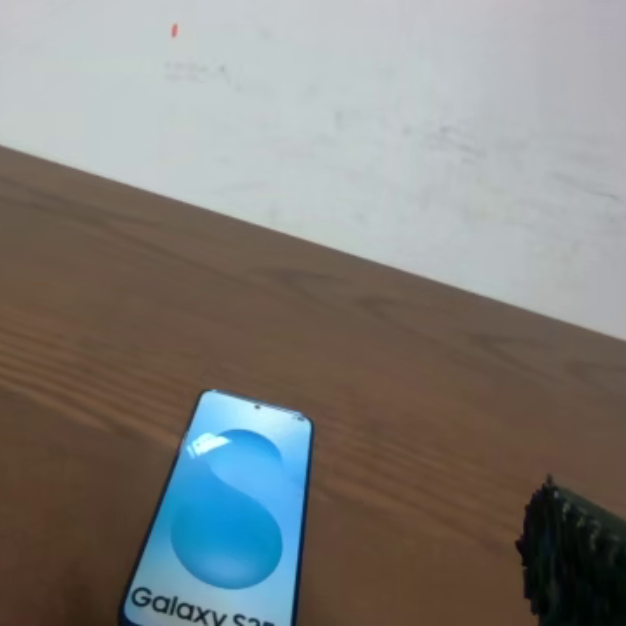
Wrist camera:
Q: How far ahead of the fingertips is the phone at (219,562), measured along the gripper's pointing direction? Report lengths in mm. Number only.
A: 114
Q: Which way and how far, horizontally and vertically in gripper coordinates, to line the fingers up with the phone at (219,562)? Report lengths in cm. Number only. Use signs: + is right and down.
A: (-1.6, 14.7)
